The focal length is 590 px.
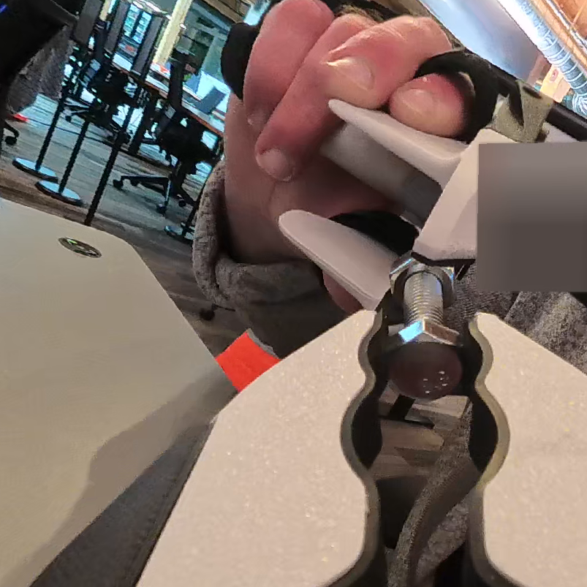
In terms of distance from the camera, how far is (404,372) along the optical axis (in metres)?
0.122

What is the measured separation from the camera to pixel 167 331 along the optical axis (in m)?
0.517

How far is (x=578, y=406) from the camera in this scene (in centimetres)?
8.7

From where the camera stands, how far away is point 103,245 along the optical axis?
65.9 cm

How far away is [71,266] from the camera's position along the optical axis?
0.560 metres

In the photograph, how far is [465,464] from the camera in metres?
0.343

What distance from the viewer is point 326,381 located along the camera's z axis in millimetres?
103

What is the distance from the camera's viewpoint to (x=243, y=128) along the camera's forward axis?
270 millimetres

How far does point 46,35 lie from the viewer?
212.0cm
